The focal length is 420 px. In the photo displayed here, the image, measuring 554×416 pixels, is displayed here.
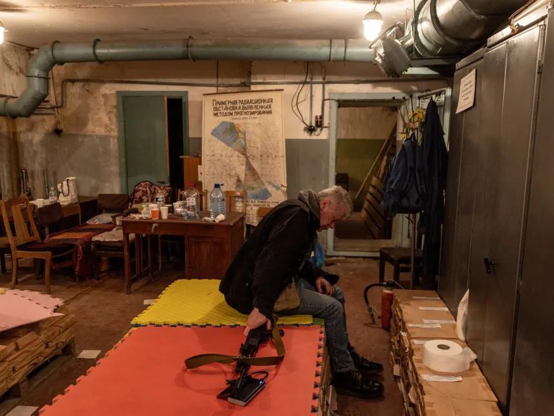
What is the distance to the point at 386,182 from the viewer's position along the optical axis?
149 inches

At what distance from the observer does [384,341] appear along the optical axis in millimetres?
3461

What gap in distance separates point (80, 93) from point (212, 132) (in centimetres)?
216

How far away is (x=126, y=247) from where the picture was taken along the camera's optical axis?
430 centimetres

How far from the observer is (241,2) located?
382cm

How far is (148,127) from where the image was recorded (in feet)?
19.8

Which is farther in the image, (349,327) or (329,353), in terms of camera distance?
(349,327)

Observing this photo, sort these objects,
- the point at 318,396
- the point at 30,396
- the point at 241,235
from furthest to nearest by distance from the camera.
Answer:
the point at 241,235
the point at 30,396
the point at 318,396

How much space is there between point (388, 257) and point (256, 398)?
2.73 metres

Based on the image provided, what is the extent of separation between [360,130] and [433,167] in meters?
5.26

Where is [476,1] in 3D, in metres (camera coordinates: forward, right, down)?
(2.31, 1.07, -1.11)

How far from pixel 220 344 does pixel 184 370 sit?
293 mm

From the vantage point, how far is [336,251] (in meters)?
5.90

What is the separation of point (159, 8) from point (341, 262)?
368cm

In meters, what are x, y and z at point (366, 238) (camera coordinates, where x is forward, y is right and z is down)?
(7.12, 1.49, 0.51)

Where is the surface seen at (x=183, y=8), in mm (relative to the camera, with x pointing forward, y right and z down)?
(4063, -902, -1918)

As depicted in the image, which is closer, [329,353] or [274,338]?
[274,338]

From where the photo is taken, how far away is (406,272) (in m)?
4.60

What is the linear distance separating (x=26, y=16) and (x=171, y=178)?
2950 millimetres

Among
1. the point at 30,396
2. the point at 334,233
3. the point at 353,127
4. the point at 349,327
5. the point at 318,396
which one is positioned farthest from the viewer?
the point at 353,127

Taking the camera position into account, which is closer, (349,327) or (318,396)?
(318,396)

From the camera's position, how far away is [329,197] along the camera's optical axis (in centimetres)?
240

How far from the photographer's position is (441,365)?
2.19 meters
